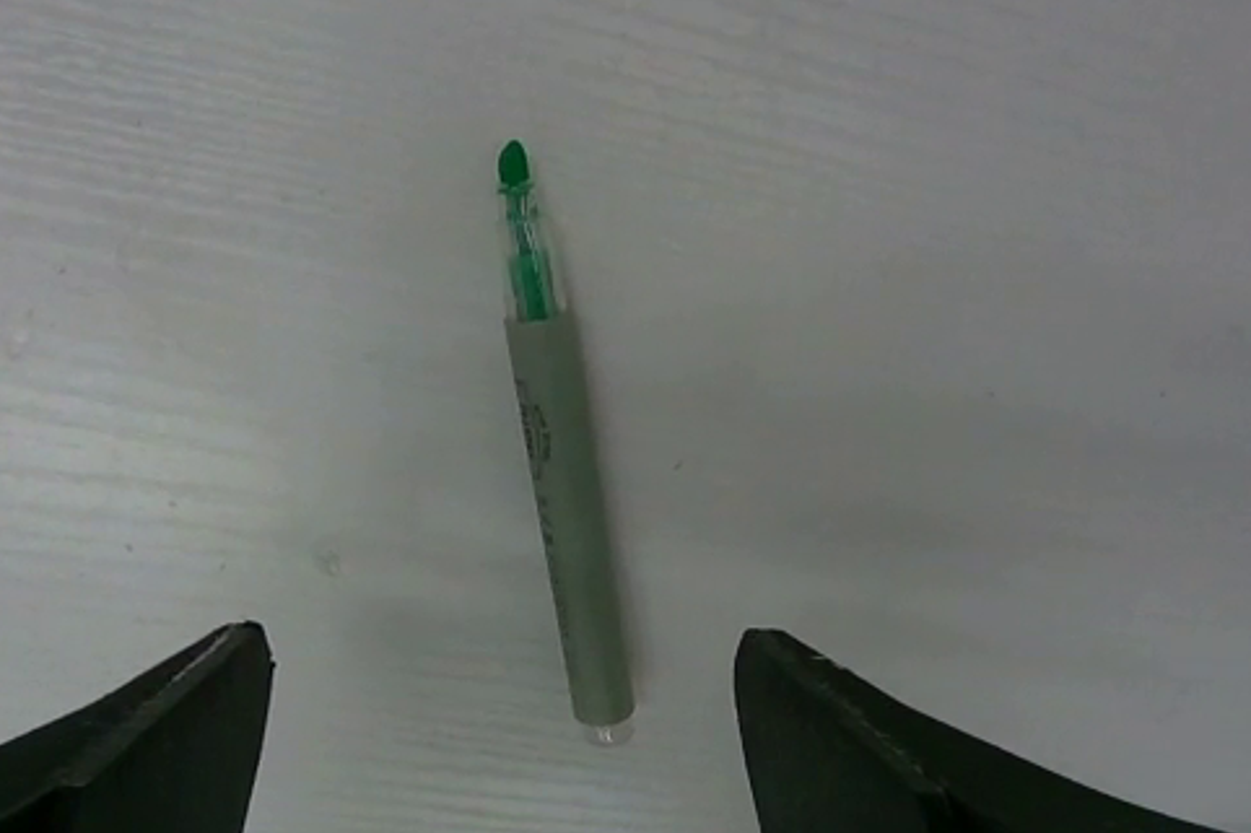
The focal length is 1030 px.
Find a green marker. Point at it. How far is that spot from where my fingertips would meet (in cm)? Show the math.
Where the fingertips would meet: pixel (497, 650), depth: about 14.9 cm
Green marker: pixel (543, 341), depth: about 16.1 cm
Forward = object depth - fingertip depth = 16.1 - 14.9 = 1.2 cm
Right of the fingertips: about 0.7 cm
Down from the fingertips: about -4.7 cm
Straight-line distance = sqrt(forward^2 + right^2 + down^2) = sqrt(1.2^2 + 0.7^2 + (-4.7)^2) = 4.9 cm
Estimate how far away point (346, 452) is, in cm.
17.2
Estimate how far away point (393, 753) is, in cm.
19.6
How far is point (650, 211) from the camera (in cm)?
15.8
